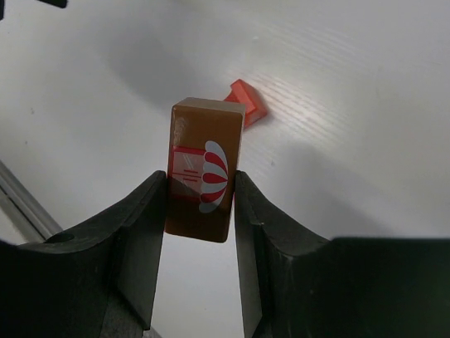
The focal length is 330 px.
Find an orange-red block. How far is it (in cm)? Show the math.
Location: (243, 93)
Endpoints: (232, 84), (258, 119)
Apparent span = sqrt((258 - 232)^2 + (119 - 84)^2) = 44 px
Physical span ≈ 3.6 cm
Distance = focal length * physical span / apparent span = 330 * 3.6 / 44 = 27.0 cm
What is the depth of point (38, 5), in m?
0.408
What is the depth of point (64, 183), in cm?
36.6
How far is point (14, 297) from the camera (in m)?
0.040
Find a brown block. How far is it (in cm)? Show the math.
Location: (206, 126)
Endpoints: (168, 164), (234, 173)
Apparent span = sqrt((234 - 168)^2 + (173 - 164)^2) = 67 px
Physical span ≈ 2.9 cm
Distance = focal length * physical span / apparent span = 330 * 2.9 / 67 = 14.3 cm
